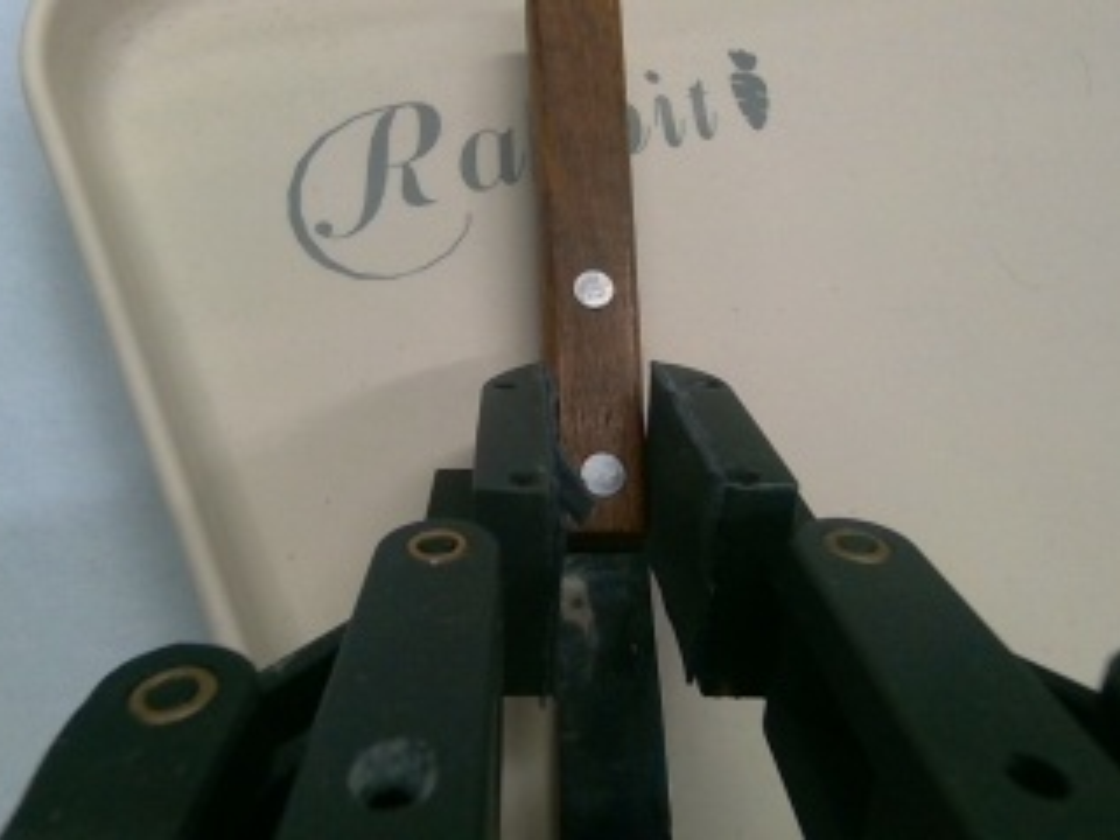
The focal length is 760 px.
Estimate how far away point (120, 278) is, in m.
0.10
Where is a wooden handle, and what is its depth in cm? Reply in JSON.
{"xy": [586, 264], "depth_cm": 10.1}
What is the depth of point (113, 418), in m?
0.10
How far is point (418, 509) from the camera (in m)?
0.11
